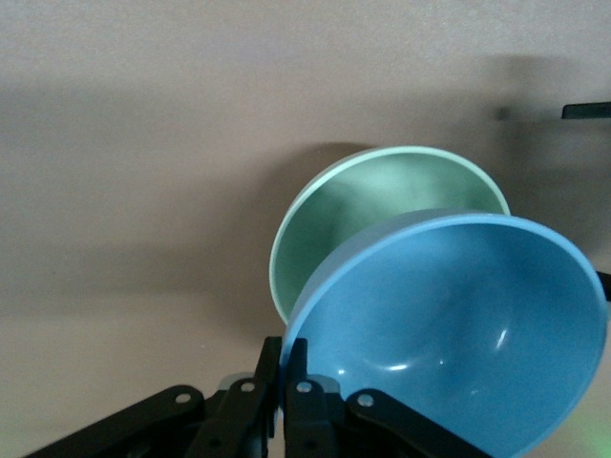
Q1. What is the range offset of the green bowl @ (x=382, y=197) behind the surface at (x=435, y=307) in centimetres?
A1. Roughly 3.5 centimetres.

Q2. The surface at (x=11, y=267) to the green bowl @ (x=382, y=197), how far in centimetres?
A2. Around 23.9 centimetres.

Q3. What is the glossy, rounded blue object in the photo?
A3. A bowl

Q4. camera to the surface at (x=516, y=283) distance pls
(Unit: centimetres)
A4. Looks like 16.7 centimetres.

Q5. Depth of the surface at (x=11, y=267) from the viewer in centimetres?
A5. It's roughly 23.6 centimetres from the lens.

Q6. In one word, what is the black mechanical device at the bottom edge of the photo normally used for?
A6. Gripping

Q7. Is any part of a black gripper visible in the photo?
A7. Yes, it is

